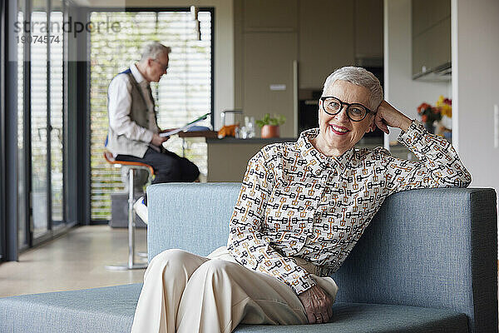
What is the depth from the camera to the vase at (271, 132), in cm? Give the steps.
Opposite edges: (260, 131), (279, 131)
True size across the view ≈ 15.4 cm
Size in pixels = 279 - 260 = 19 px
Focal length ≈ 720 px
Depth = focal length · true size / size in pixels = 720 · 15.4 / 19 = 583.6 cm
